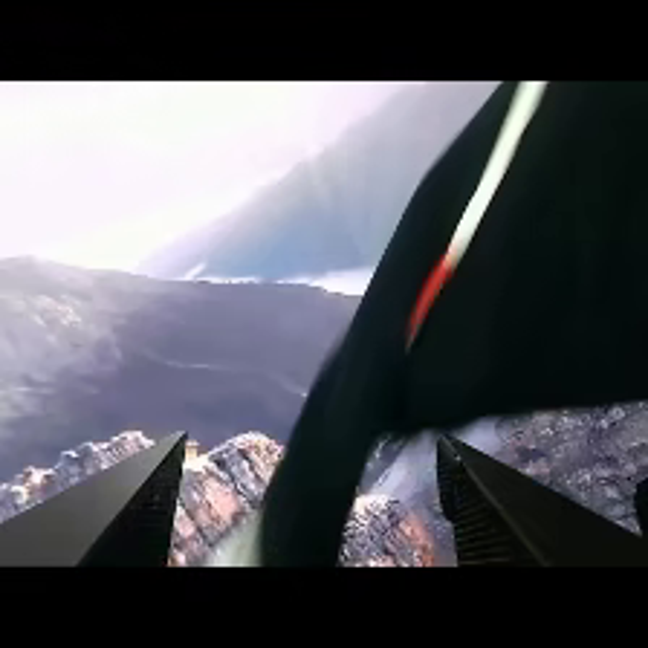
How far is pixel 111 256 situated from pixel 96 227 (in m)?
0.032

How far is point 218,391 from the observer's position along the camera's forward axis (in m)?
0.502

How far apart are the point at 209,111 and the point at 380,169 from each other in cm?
17.1

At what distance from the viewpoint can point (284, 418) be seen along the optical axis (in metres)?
0.500

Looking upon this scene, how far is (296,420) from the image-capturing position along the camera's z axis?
50.0 centimetres

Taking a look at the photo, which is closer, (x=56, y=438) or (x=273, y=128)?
(x=56, y=438)

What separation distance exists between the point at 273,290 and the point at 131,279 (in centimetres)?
11.2

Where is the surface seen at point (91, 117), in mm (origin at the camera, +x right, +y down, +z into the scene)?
(-191, -198, 628)

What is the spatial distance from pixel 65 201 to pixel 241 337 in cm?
19.1

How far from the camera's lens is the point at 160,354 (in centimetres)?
51.2

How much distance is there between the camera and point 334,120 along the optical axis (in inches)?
26.93

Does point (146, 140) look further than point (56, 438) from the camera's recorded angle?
Yes

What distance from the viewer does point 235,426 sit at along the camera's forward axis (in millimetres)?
489

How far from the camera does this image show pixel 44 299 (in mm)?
518

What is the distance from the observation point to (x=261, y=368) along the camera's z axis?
52.0cm

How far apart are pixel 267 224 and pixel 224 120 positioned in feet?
0.419

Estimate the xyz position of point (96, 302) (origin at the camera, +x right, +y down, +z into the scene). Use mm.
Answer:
(-155, -25, 526)

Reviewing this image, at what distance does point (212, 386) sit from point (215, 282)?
3.80 inches

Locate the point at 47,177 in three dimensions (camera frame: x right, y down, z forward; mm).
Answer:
(-214, -133, 584)

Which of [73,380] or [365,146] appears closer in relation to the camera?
[73,380]

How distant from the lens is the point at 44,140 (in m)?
0.604
